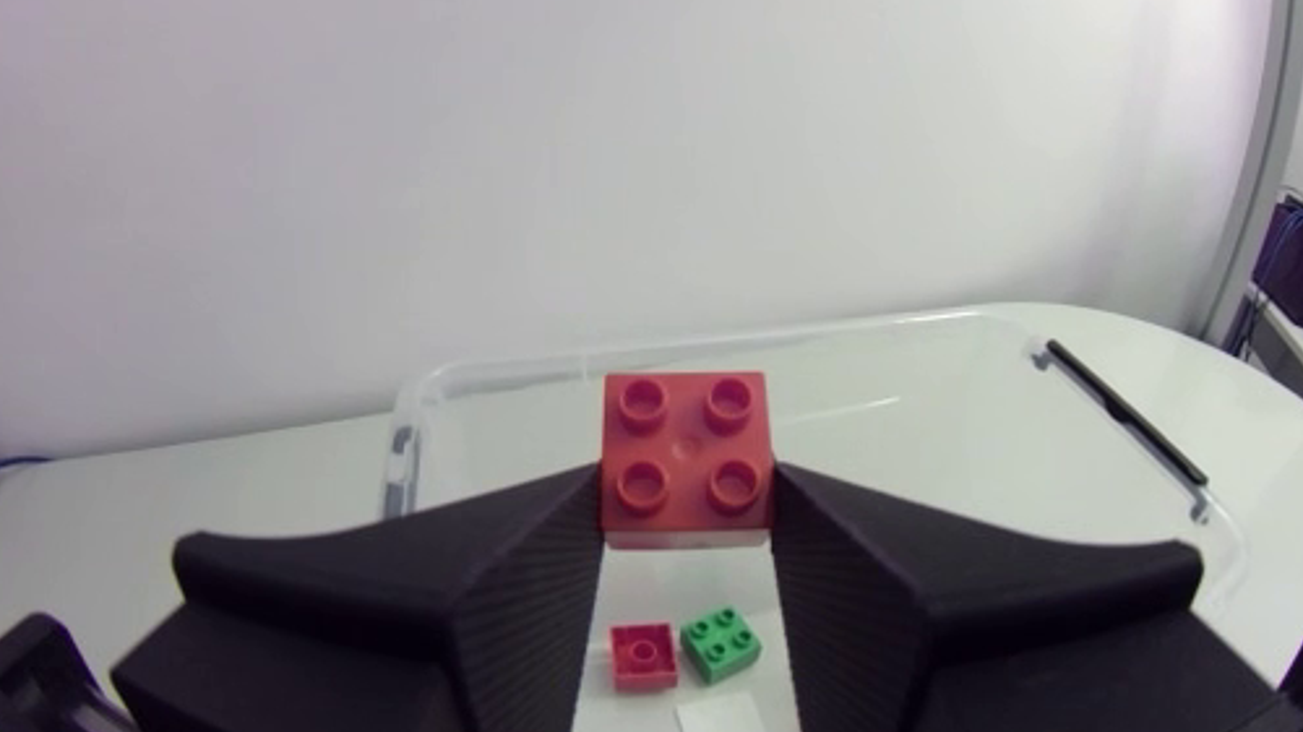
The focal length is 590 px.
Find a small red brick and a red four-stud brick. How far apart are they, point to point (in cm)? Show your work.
Small red brick: pixel (647, 652), depth ≈ 26.7 cm
Red four-stud brick: pixel (689, 454), depth ≈ 10.3 cm
Offset in the image plane ≈ 14.6 cm
Depth offset = 26.7 − 10.3 = 16.4 cm
Distance = √(offset in the image plane² + depth offset²) = √(14.6² + 16.4²) = 22.0 cm
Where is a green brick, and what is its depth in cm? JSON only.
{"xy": [723, 642], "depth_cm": 27.1}
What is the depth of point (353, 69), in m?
0.322
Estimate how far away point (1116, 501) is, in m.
0.191
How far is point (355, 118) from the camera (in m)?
0.339
